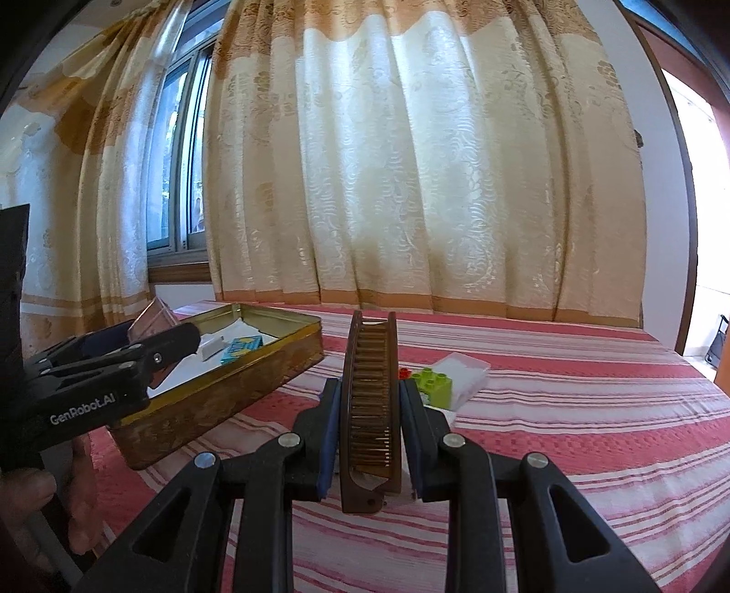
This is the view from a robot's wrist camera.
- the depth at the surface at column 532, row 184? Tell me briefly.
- Depth: 42.6 cm.
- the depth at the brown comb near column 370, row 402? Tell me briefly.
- Depth: 10.5 cm.
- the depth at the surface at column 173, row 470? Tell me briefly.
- Depth: 15.3 cm.
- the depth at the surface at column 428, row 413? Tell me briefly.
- Depth: 9.2 cm.
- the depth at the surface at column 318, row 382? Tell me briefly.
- Depth: 30.8 cm.
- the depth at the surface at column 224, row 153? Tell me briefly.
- Depth: 55.2 cm.
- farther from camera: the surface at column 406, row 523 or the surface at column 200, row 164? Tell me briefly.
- Farther: the surface at column 200, row 164
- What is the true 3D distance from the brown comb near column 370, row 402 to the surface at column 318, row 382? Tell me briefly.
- Best guess: 21.5 cm.
